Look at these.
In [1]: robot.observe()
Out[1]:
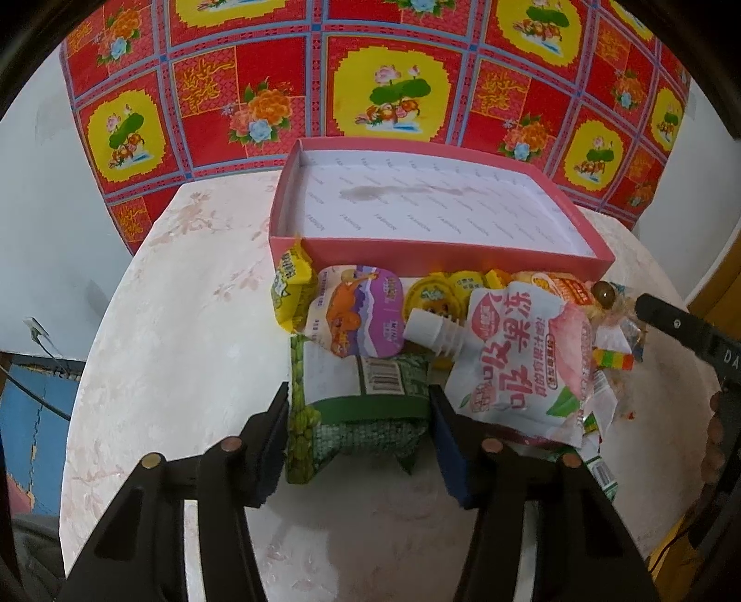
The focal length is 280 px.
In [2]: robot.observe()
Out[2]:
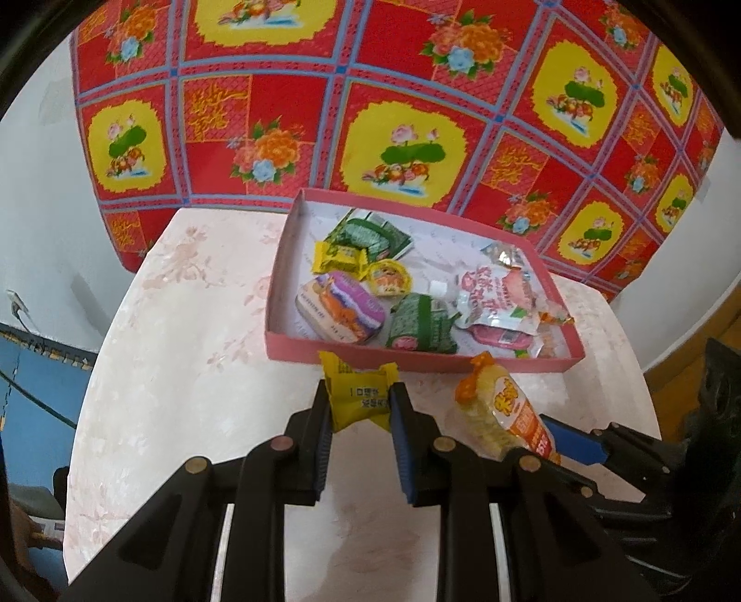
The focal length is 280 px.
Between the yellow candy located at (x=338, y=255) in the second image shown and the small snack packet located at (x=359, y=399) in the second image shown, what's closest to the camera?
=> small snack packet
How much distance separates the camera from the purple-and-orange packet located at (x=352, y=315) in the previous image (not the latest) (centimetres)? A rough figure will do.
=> 14
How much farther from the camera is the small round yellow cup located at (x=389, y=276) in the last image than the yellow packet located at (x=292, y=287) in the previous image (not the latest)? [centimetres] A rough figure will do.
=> 10
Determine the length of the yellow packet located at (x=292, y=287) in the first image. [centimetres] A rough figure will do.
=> 4
